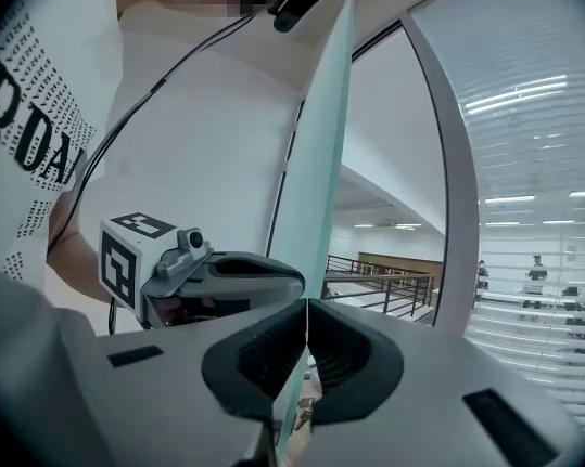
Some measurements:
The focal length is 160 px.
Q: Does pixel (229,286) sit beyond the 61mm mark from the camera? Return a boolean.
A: true
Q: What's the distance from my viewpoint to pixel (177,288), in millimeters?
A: 99mm
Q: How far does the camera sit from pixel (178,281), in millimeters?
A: 105mm
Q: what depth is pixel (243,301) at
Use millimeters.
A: 117mm
